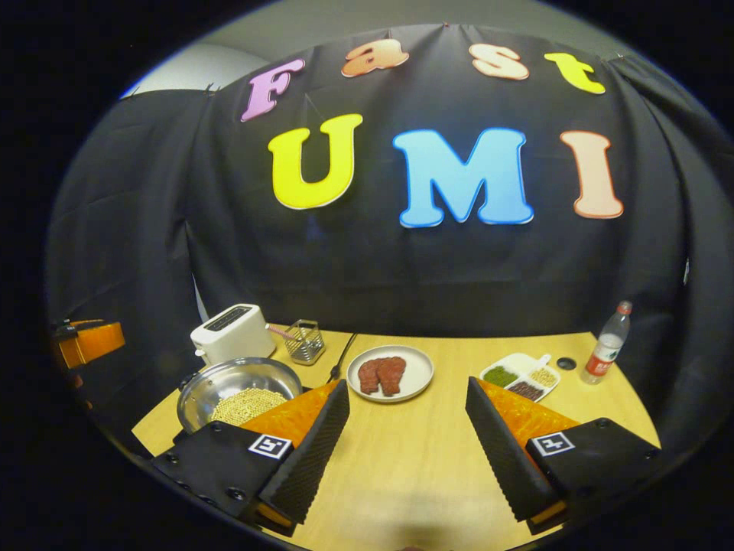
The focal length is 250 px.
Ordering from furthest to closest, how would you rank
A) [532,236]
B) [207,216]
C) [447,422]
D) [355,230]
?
1. [207,216]
2. [355,230]
3. [532,236]
4. [447,422]

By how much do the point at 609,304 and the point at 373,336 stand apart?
30.85 inches

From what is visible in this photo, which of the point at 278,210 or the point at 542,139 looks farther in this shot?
the point at 278,210

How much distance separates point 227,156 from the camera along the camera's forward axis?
28.42 inches

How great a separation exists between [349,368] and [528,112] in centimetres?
90.2

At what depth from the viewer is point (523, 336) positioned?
61.5 centimetres

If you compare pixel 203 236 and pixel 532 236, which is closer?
pixel 532 236

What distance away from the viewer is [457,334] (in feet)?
2.251

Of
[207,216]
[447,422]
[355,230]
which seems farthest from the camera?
[207,216]

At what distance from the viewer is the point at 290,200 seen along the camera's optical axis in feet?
2.263

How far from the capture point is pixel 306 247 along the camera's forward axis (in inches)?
29.21

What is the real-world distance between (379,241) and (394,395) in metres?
0.445

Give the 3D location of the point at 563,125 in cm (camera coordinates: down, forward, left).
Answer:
(-48.5, 37.8, -50.4)

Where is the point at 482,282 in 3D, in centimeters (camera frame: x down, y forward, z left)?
(2.2, 61.2, -31.4)

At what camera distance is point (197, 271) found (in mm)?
885

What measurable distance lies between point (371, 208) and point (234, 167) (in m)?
0.574

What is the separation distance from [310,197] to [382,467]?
74.5 cm

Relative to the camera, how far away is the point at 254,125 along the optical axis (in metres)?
0.651

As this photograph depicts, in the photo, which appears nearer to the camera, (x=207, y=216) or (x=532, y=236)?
(x=532, y=236)

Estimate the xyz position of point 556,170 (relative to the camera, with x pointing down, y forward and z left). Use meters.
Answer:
(-0.324, 0.440, -0.475)

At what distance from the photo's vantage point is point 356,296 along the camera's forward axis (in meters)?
0.749

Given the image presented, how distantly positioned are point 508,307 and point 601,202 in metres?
0.457

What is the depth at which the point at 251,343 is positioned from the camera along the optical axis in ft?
1.985
